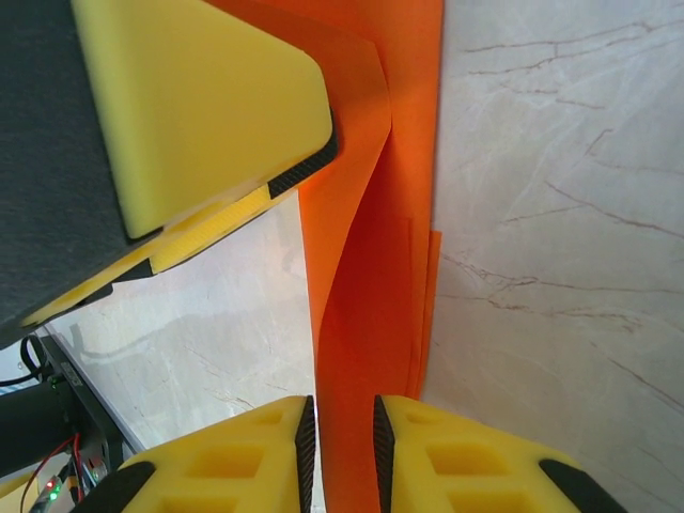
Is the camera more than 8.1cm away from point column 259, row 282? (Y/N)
Y
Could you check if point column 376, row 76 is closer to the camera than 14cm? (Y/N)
Y
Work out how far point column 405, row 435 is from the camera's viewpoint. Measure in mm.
70mm
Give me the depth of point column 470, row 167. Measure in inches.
3.4in
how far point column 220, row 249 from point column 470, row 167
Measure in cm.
10.6cm
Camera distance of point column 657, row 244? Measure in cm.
6.7cm
